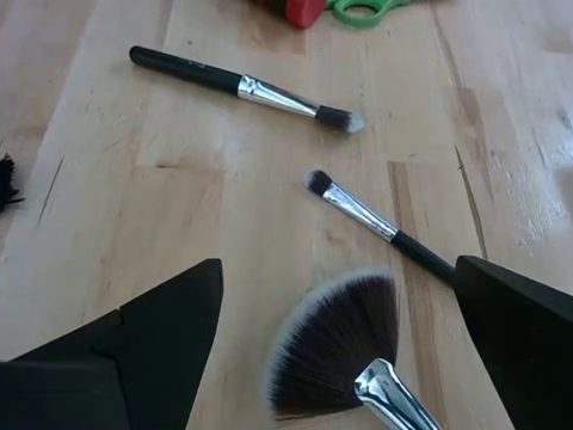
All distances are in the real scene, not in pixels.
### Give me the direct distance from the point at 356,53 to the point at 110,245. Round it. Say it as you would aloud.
Nineteen centimetres.

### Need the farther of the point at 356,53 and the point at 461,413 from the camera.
The point at 356,53.

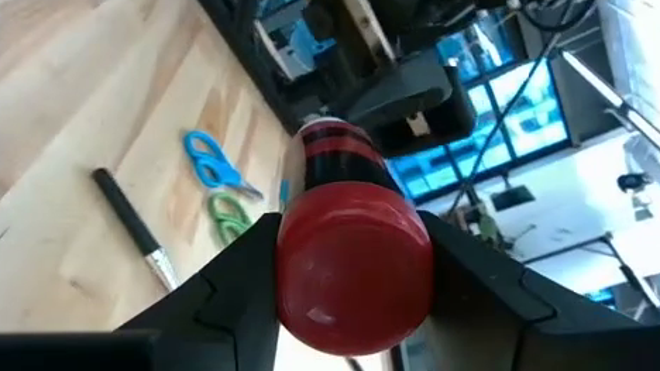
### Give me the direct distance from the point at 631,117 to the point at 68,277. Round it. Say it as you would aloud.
Four hundred fifty-six centimetres.

